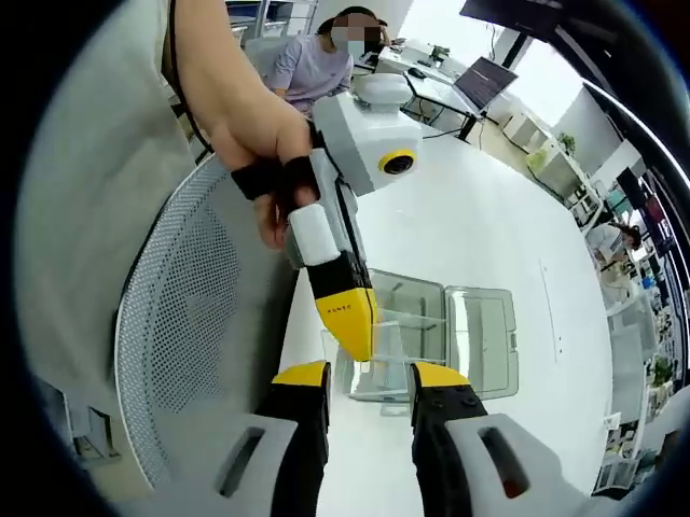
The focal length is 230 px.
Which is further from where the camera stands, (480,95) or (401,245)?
(480,95)

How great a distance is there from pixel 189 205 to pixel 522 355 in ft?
1.840

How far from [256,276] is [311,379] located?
0.700 feet

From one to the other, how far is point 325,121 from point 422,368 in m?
0.149

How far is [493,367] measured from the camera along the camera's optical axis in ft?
0.839

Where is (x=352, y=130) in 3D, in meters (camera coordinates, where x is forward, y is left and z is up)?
(0.114, 0.006, 0.075)

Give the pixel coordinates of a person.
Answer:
(318, 58)

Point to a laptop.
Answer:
[486, 74]

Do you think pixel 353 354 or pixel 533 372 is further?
pixel 533 372

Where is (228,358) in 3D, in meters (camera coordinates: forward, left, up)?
(0.211, 0.156, -0.111)

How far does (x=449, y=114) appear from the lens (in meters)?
1.528

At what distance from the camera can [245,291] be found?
9.78 inches

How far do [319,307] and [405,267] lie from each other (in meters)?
0.257

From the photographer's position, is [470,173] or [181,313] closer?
[181,313]

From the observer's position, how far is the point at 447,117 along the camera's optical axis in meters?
1.543

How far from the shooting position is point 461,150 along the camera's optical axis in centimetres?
65.6

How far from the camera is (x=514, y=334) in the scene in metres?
0.271

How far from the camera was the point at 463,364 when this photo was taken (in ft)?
0.859

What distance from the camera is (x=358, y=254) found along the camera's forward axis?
15.8 centimetres

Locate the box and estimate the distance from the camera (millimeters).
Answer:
(453, 339), 281 millimeters
